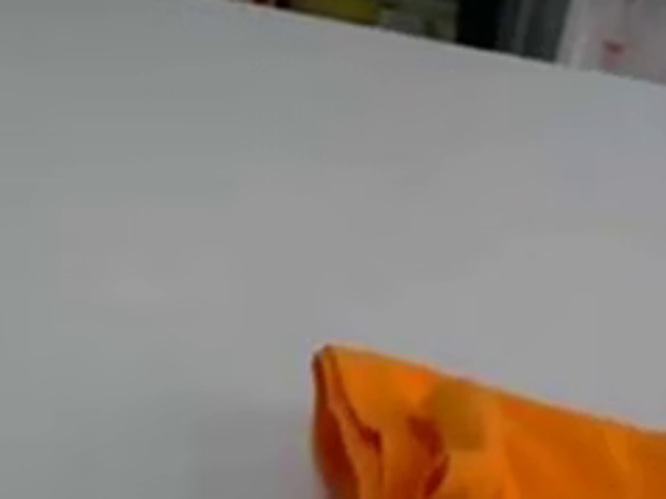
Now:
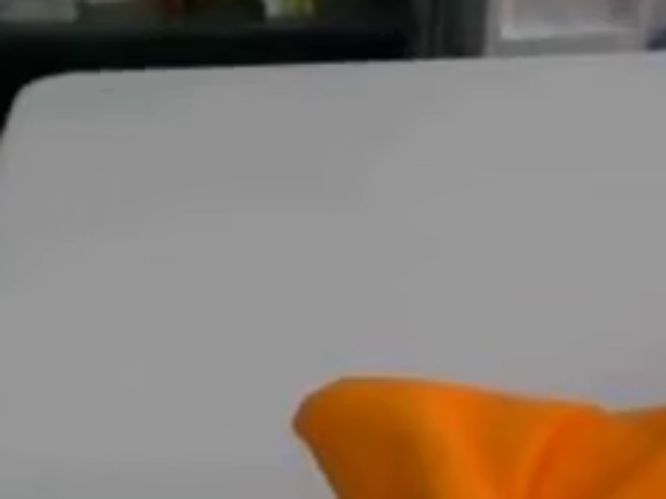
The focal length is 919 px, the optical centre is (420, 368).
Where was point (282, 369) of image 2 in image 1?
[98, 183]
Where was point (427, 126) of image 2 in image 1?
[357, 73]
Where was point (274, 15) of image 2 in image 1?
hidden
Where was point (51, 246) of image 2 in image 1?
out of view
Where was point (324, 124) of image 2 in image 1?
[265, 50]
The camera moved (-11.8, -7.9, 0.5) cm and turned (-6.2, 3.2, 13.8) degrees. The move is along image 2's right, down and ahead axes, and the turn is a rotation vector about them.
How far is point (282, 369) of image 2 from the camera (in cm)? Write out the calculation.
Match in image 1: (98, 183)
Lens distortion: small
With the camera's turn undone = (98, 183) rotated by (6.2, -3.2, -13.8) degrees = (-18, 166)
Disparity in x = -18 - 282 = -300 px
Pixels from centre = -18 - 420 = -438 px
Depth = (focal length · move right - pixels from centre · move ahead) / disparity = (919 · (-11.8) - (-438) · 0.5) / (-300) = (-10844.2 - (-219)) / (-300) = -10625.2 / (-300) = 35.4 cm
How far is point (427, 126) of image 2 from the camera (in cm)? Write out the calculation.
Match in image 1: (357, 73)
Lens distortion: small
With the camera's turn undone = (357, 73) rotated by (6.2, -3.2, -13.8) degrees = (218, -11)
Disparity in x = 218 - 427 = -209 px
Pixels from centre = 218 - 420 = -202 px
Depth = (focal length · move right - pixels from centre · move ahead) / disparity = (919 · (-11.8) - (-202) · 0.5) / (-209) = (-10844.2 - (-101)) / (-209) = -10743.2 / (-209) = 51.4 cm
